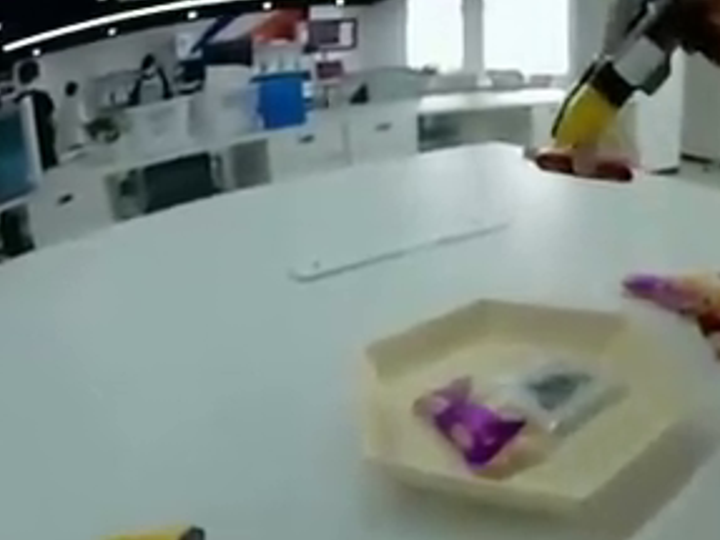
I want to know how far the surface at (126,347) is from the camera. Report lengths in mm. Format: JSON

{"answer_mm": 504}

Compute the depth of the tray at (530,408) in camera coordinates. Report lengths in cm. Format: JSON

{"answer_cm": 30.3}

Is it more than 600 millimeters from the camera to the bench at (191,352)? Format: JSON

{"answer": false}

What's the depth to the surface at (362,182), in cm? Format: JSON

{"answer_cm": 106.3}

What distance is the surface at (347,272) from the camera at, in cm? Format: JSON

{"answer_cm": 61.3}

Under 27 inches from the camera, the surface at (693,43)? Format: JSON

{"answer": true}

